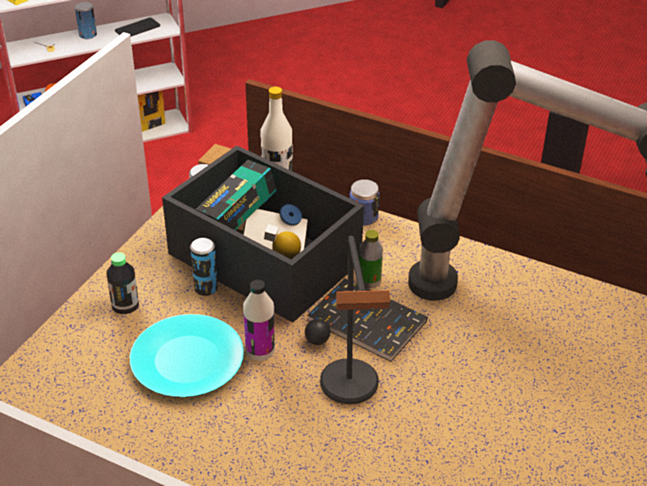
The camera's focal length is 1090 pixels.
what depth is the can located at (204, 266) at Roughly 2.42 m.
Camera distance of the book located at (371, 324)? About 2.40 m from the camera.
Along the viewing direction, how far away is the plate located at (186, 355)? Somewhere near 2.34 m.
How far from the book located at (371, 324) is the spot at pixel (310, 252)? Around 0.21 m.
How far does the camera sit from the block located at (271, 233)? Approximately 2.44 m.
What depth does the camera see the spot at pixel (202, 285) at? About 2.46 m from the camera.
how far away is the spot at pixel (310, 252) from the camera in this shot The camera is 2.35 m from the spot at pixel (310, 252).
